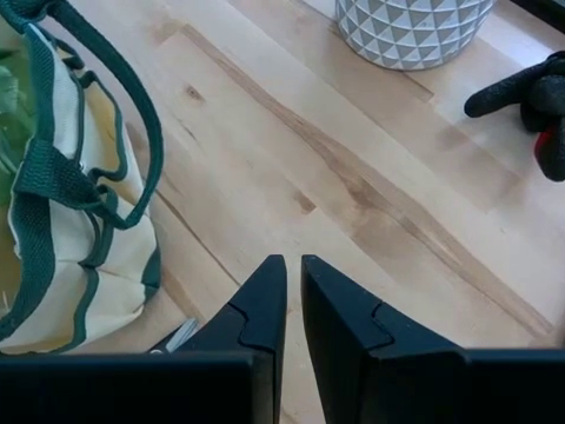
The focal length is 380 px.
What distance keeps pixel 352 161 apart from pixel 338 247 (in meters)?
0.074

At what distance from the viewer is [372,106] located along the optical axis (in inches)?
13.24

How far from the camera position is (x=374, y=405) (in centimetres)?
6.0

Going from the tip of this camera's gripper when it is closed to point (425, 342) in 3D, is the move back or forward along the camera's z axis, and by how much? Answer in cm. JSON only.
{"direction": "back", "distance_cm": 4.7}

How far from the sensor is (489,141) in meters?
0.323

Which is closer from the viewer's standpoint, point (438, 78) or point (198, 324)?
point (198, 324)

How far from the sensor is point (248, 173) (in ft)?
1.051

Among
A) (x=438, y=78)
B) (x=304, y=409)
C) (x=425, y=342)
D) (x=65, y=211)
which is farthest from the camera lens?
(x=438, y=78)

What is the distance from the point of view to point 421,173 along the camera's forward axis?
31.6cm

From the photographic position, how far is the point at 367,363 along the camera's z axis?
6.2 centimetres

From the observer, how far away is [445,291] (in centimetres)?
28.7

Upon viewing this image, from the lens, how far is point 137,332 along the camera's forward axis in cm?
28.2

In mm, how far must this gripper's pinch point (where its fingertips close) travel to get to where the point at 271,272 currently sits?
19

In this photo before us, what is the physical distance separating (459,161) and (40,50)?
0.297 meters

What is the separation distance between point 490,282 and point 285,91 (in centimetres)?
22.6

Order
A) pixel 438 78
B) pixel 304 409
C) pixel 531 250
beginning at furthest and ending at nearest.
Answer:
pixel 438 78 > pixel 531 250 > pixel 304 409

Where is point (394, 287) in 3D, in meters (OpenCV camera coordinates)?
(0.083, 0.056, 0.289)

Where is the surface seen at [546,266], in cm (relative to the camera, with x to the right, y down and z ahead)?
(19.4, 4.0, 29.1)

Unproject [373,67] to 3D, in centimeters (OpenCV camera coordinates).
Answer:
(8.1, -13.0, 34.8)

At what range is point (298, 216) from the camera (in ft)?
1.010

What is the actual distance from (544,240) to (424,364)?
1.011 feet

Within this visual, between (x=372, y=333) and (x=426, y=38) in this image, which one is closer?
(x=372, y=333)

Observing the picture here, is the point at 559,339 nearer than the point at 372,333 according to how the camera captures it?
No

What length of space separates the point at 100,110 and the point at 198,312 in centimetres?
15.9

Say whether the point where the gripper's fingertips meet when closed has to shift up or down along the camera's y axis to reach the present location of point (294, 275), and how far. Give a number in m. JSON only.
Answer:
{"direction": "down", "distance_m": 0.030}

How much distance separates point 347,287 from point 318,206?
0.743ft

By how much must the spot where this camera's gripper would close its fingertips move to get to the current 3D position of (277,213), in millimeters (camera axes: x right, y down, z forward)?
(-10, -16, 199)
